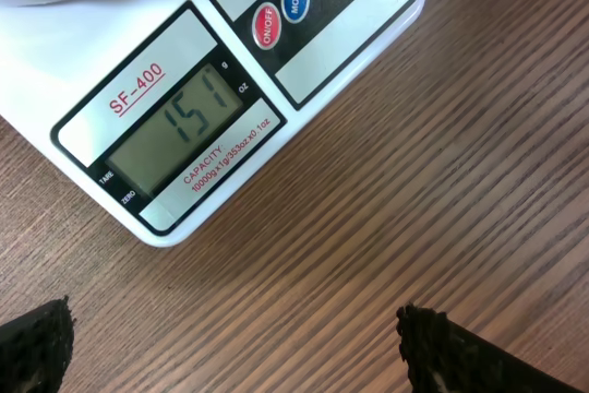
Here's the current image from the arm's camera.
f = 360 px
Q1. Please report the left/right offset of the scale located at (168, 66) from the gripper.
A: 0.026 metres to the right
B: 0.026 metres to the left
A1. B

Q2. What distance along the pointing axis separates the jaws from the scale located at (168, 66)?
A: 0.061 metres
B: 0.029 metres
A2. A

Q3. need the TCP aimed at the scale located at (168, 66), camera frame up or down?
A: up
B: down
A3. A

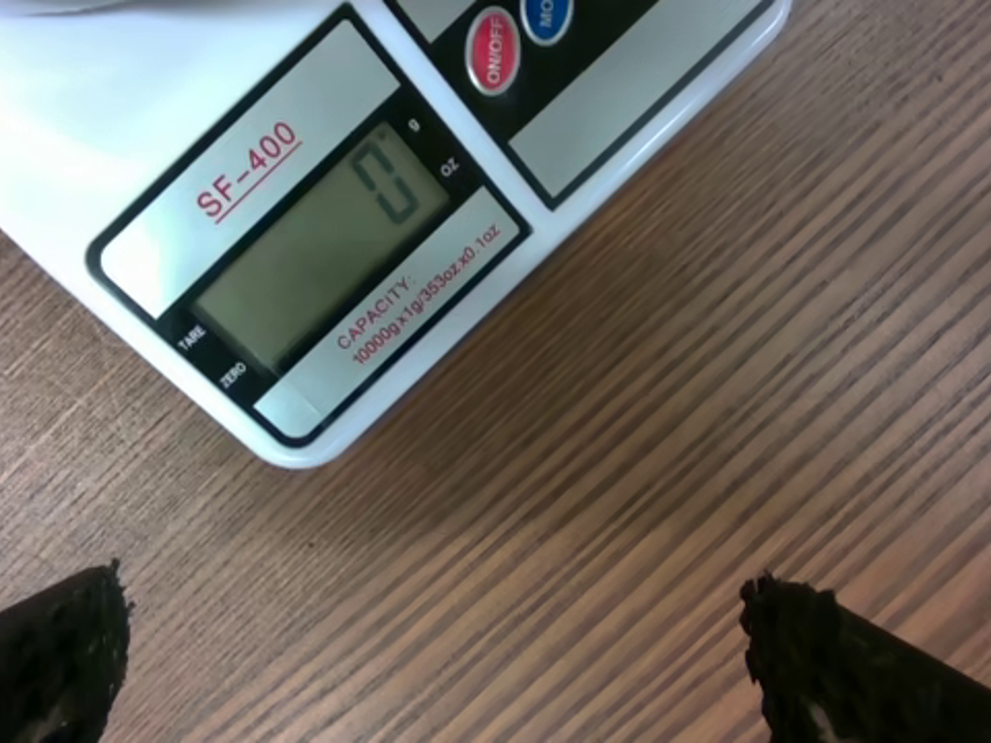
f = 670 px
Q4. Please report the left/right offset of the scale located at (316, 236) from the gripper.
A: 0.026 metres to the right
B: 0.026 metres to the left
A4. B

Q5. What distance along the pointing axis separates the jaws from the scale located at (316, 236)?
A: 0.113 metres
B: 0.057 metres
C: 0.015 metres
D: 0.029 metres
A5. B

Q6. need the TCP aimed at the scale located at (316, 236), camera frame up or down?
A: up
B: down
A6. A

